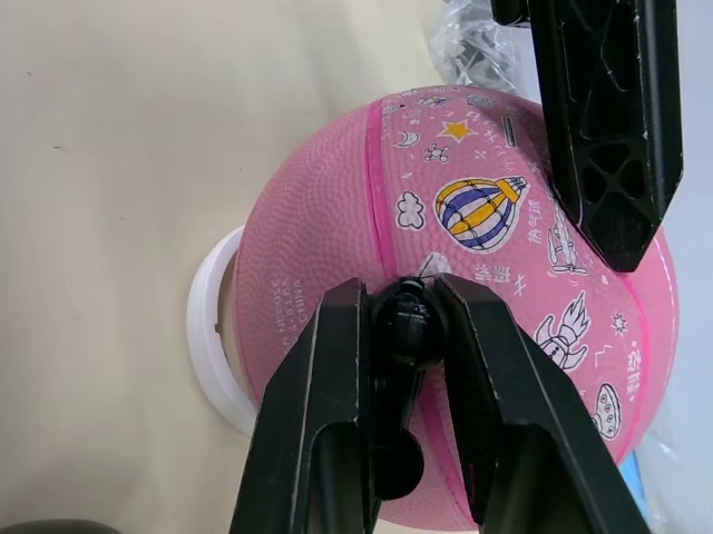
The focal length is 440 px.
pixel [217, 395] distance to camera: 20.8cm
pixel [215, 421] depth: 20.5cm
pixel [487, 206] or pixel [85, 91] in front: Pixel [487, 206]
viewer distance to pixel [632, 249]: 10.9cm
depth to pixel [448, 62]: 60.4cm
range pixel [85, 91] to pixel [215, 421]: 17.9cm
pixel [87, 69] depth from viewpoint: 22.6cm
